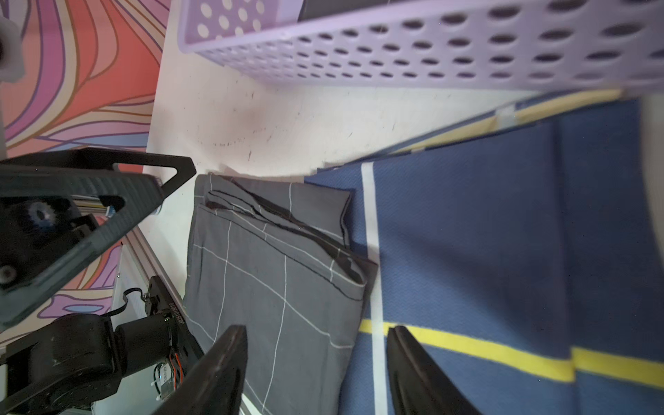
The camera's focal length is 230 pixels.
How deep is the grey striped cloth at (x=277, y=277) relative to the fingertips, in the gripper's pointing direction? [cm] Format: JSON -> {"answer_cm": 10.6}
Is the grey striped cloth left or right of the gripper, and by how much? [cm] Format: JSON Positive means right. -> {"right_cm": -4.3}
